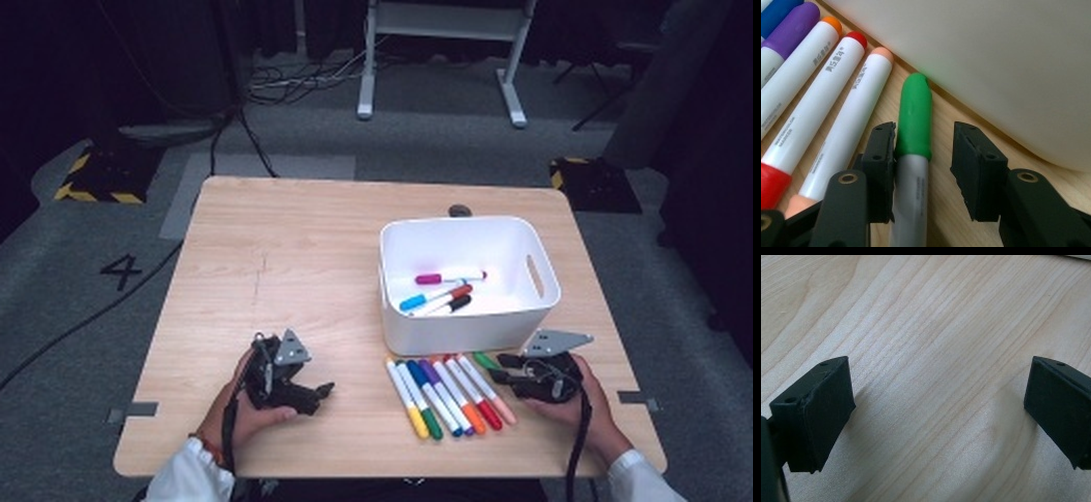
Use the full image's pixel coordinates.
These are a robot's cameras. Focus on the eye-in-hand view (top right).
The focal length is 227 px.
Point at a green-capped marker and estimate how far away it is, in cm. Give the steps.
Pixel: (914, 119)
Edge pixels: (899, 116), (931, 116)
Size in the image = 931 − 899 = 32 px
True size ≈ 1.4 cm
Distance from the camera = focal length × true size ÷ size in the image = 227 × 1.4 ÷ 32 = 9.9 cm
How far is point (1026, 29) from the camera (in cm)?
6.8
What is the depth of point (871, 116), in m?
0.123
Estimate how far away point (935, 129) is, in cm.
12.0
